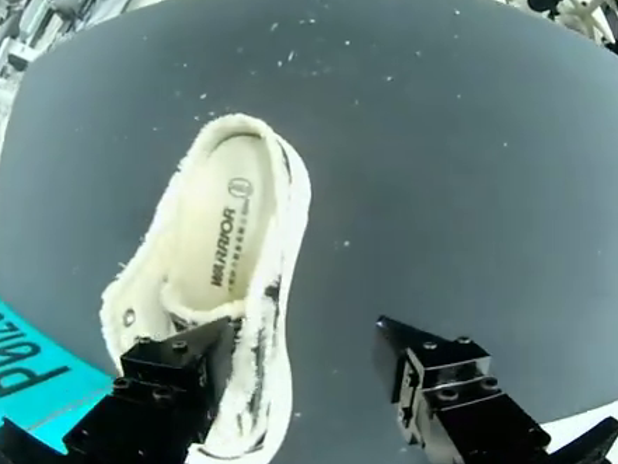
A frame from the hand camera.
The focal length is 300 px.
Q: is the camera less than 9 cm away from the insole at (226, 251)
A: nope
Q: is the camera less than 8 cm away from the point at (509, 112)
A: nope
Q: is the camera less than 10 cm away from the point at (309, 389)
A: nope
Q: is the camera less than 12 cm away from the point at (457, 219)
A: nope
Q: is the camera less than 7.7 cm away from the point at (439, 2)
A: nope
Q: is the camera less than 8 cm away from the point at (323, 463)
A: nope
